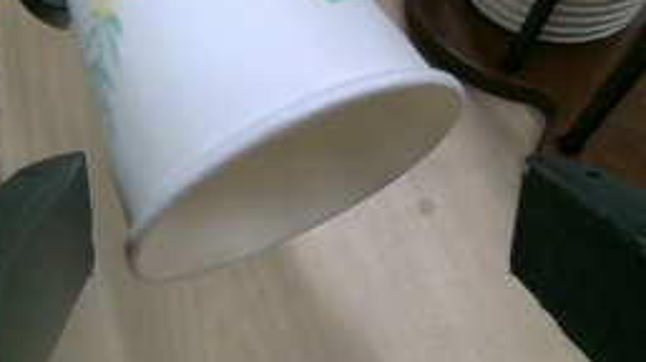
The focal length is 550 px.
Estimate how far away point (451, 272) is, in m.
0.18
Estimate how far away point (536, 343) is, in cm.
16.8
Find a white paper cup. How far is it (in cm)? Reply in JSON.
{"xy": [277, 104], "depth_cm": 7.3}
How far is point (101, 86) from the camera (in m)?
0.09
